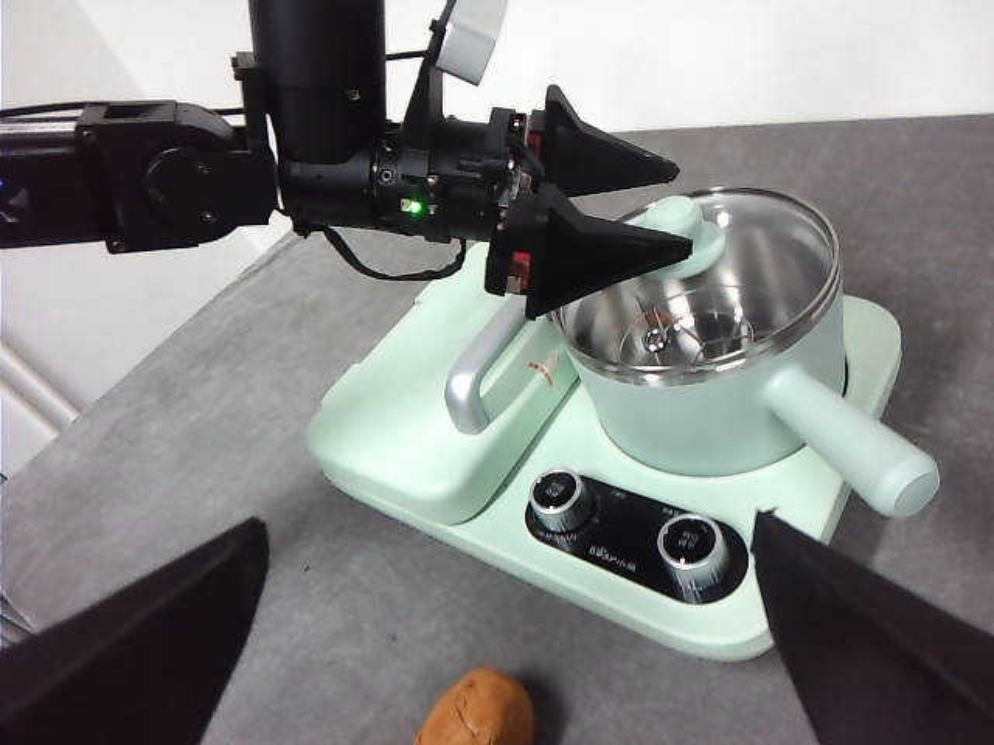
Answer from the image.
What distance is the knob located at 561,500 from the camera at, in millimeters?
About 405 millimeters from the camera.

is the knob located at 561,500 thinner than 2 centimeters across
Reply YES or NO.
NO

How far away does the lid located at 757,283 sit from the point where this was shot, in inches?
It's roughly 15.9 inches from the lens.

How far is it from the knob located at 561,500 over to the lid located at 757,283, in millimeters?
About 169 millimeters apart.

